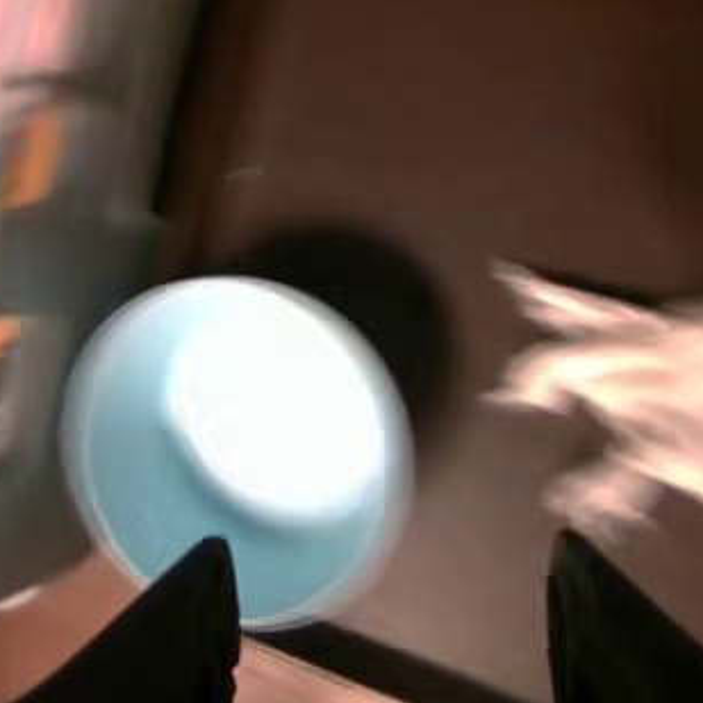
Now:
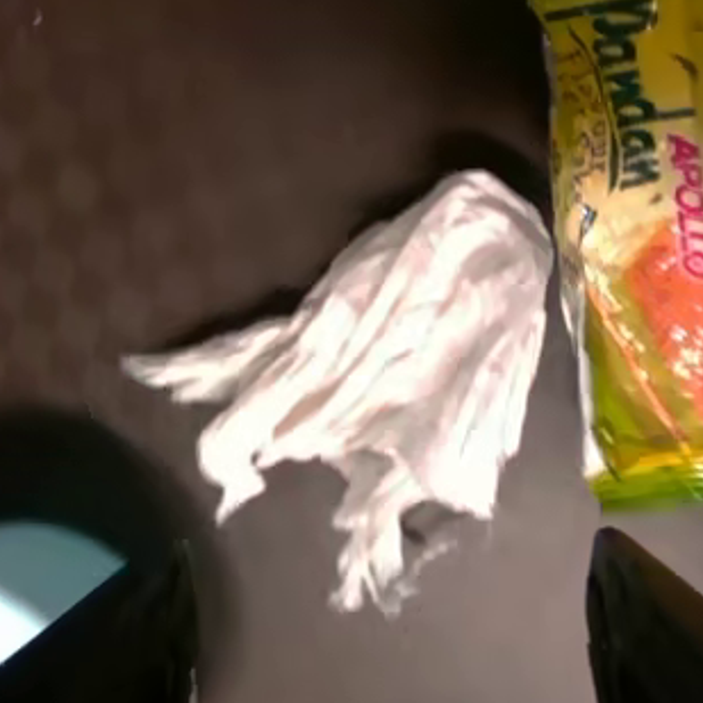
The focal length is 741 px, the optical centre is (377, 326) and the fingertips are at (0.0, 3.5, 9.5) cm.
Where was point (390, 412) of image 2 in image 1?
[682, 417]
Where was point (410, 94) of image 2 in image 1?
out of view
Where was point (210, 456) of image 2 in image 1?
[539, 363]
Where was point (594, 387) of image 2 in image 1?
out of view
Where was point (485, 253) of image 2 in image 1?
out of view
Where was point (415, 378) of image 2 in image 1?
out of view
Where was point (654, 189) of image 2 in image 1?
out of view
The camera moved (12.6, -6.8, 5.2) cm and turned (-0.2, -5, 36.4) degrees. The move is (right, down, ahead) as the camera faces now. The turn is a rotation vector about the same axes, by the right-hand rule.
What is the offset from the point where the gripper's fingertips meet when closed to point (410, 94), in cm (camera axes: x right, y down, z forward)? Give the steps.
In image 1: out of view, so can't triangulate
Depth by eye ~ 17.8 cm
Right of the camera = (x - centre x) * depth / focal length = (410 - 377) * 17.8 / 741 = 0.8 cm
Down from the camera = (y - centre y) * depth / focal length = (94 - 326) * 17.8 / 741 = -5.6 cm
From the fingertips = (right, down, depth) - fingertips = (0.8, -5.6, 17.8) - (0.0, 3.5, 9.5) = (0.8, -9.1, 8.3) cm
Would the fingertips close on that exact spot? no
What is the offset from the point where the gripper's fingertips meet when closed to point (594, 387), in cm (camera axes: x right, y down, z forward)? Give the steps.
In image 1: out of view, so can't triangulate
Depth by eye ~ 17.1 cm
Right of the camera = (x - centre x) * depth / focal length = (594 - 377) * 17.1 / 741 = 5.0 cm
Down from the camera = (y - centre y) * depth / focal length = (387 - 326) * 17.1 / 741 = 1.4 cm
From the fingertips = (right, down, depth) - fingertips = (5.0, 1.4, 17.1) - (0.0, 3.5, 9.5) = (5.0, -2.1, 7.6) cm
Would the fingertips close on that exact spot? no
